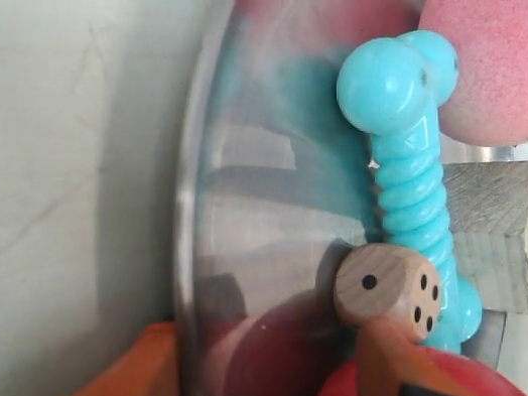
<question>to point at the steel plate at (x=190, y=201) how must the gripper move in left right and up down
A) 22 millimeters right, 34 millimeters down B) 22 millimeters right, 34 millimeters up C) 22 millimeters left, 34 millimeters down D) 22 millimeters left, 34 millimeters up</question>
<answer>D</answer>
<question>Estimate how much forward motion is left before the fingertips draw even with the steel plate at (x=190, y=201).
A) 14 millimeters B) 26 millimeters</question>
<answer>A</answer>
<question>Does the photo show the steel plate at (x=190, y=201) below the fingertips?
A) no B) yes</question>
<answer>A</answer>
